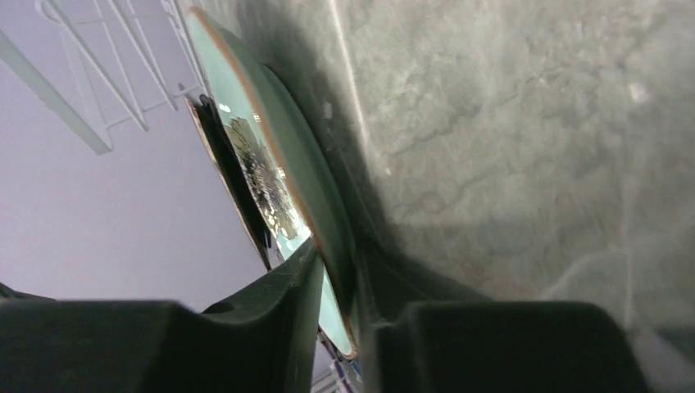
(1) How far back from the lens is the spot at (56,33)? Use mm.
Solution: 649 millimeters
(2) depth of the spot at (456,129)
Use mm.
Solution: 67 millimeters
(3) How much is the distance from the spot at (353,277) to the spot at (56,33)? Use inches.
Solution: 32.3 inches
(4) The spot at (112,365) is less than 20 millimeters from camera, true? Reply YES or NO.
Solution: NO
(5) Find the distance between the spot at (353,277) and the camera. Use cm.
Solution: 13.2 centimeters
